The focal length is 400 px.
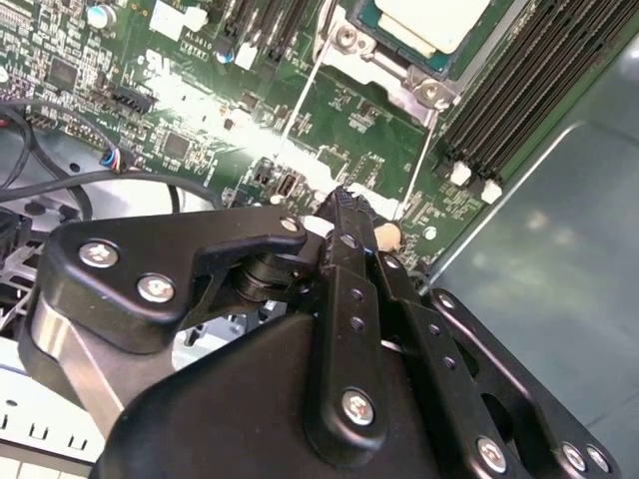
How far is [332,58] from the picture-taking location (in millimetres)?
172

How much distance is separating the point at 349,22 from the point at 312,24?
0.055 ft

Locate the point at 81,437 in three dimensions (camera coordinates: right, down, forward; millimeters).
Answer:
(-120, 102, 200)

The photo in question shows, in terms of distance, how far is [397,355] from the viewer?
91 mm

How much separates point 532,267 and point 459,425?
14.3 centimetres

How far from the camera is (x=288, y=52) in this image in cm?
17.9

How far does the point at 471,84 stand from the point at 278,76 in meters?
0.091

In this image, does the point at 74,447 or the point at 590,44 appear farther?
the point at 74,447

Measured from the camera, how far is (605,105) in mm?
178

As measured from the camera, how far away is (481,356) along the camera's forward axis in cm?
10.3

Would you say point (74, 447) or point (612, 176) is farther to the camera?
point (74, 447)

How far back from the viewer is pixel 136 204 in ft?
0.770

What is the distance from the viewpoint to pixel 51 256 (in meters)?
0.065

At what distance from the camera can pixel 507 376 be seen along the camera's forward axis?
0.098 m

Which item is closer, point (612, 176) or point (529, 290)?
point (612, 176)

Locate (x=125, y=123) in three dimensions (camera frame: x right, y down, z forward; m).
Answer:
(-0.096, -0.057, 0.196)

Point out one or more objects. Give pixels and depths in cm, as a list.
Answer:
- silvery cpu cover (391, 72): 17.7 cm
